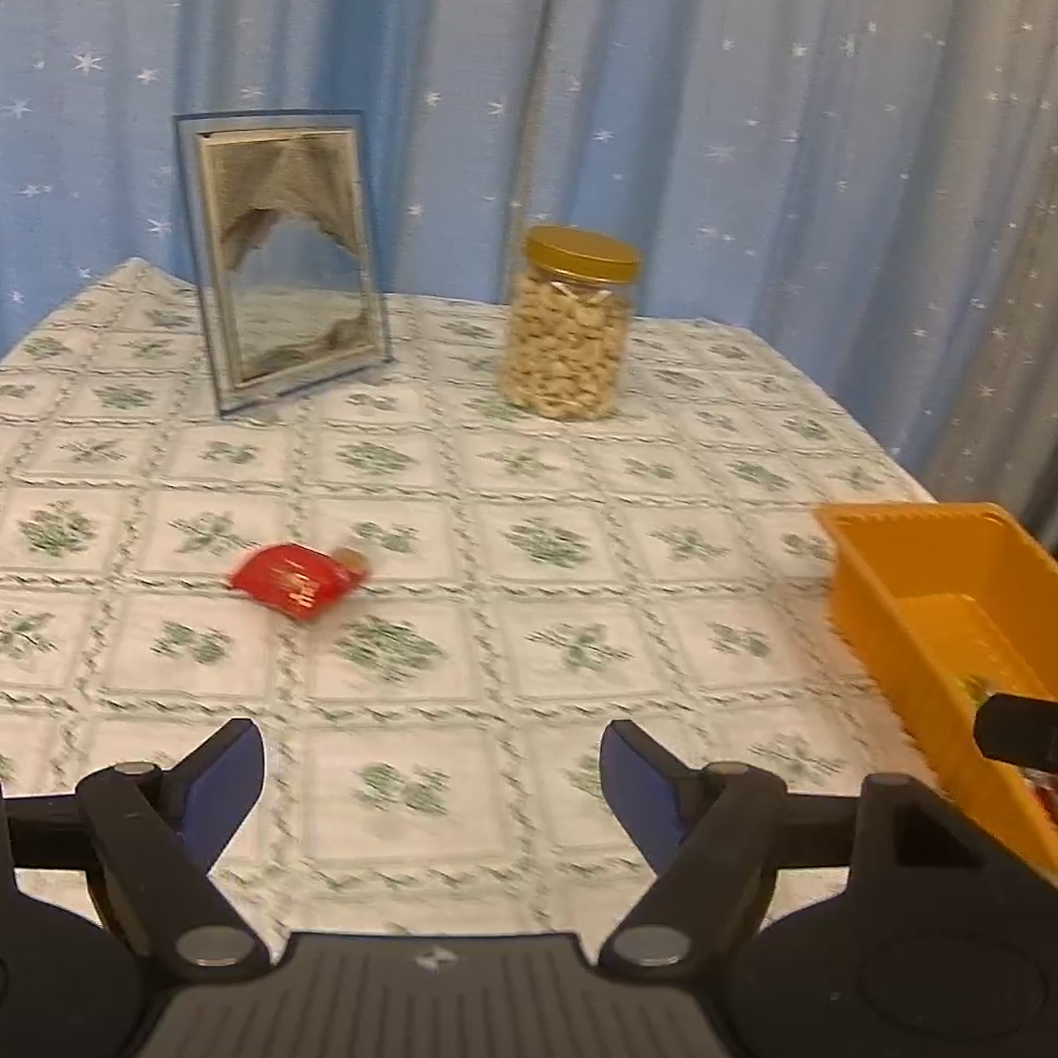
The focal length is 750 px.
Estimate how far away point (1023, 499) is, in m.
1.08
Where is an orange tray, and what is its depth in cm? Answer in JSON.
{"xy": [943, 598], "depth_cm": 45.0}
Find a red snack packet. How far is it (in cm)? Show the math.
Location: (294, 580)
Opposite edges: (232, 574), (351, 589)
Size in the image = sqrt((351 - 232)**2 + (589 - 574)**2) = 120 px
Physical size ~ 6.3 cm
Distance from the camera = focal length * physical size / size in the image = 750 * 6.3 / 120 = 39.4 cm
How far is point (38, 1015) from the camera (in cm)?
4.6
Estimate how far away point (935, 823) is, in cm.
7.2
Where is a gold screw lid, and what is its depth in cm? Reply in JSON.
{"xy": [583, 256], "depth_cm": 51.1}
